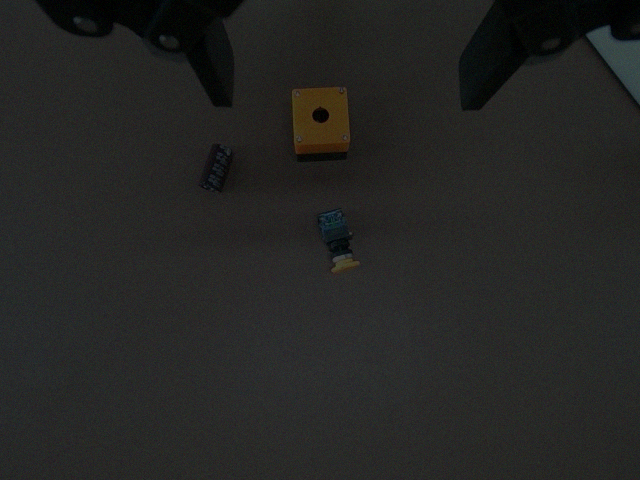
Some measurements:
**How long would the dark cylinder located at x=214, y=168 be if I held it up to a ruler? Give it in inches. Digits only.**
2.5

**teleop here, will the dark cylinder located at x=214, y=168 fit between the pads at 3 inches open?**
Yes

